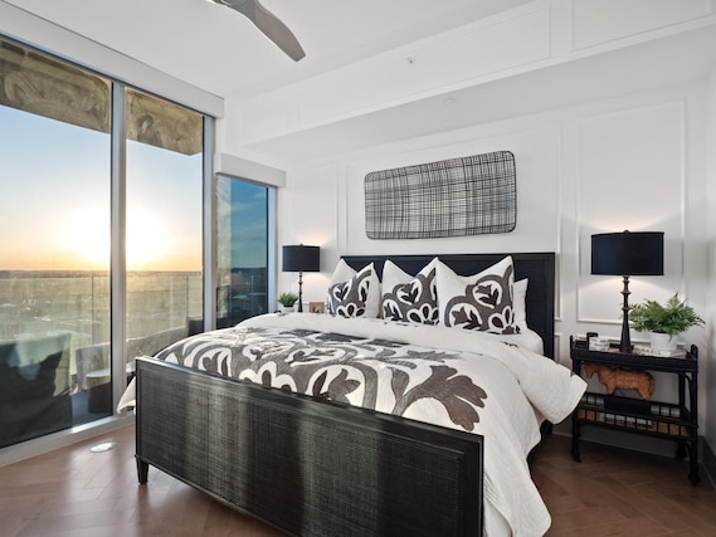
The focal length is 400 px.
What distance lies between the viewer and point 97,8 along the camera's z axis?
2.63 m

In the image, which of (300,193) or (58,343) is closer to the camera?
(58,343)

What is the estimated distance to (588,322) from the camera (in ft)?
9.99

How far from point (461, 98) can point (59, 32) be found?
2926 millimetres

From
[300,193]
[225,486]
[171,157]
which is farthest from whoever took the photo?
[300,193]

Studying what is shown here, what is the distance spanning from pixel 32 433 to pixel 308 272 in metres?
2.66

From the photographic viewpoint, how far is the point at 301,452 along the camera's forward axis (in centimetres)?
170

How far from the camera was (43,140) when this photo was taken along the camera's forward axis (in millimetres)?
2902

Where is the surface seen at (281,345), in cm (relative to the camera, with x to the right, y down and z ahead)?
(-42, 42, 219)

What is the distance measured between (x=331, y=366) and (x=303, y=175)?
3.25 metres

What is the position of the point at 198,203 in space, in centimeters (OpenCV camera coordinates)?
(-161, -66, 401)

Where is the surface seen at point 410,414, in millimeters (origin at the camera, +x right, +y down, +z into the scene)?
(200, 552, 1510)

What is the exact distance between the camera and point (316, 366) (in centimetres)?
185

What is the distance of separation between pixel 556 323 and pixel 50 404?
389 centimetres

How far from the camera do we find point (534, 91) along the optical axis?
2.87 meters

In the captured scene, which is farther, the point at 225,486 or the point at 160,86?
the point at 160,86

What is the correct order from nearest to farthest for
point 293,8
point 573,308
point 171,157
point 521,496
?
1. point 521,496
2. point 293,8
3. point 573,308
4. point 171,157

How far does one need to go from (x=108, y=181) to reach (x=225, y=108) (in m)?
1.39

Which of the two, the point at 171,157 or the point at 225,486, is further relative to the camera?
the point at 171,157

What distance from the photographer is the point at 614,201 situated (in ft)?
9.75

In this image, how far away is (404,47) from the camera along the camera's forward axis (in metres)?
3.08

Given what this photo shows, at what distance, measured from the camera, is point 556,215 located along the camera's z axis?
126 inches

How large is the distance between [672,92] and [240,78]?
11.2ft
